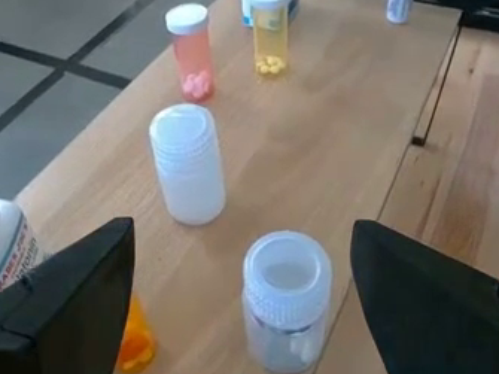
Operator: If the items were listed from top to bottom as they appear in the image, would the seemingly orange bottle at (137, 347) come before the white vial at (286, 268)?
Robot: no
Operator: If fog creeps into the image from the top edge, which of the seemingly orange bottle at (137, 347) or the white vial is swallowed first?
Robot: the white vial
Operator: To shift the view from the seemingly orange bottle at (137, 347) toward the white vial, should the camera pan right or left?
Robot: right
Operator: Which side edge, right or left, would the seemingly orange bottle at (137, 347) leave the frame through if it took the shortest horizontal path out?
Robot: left
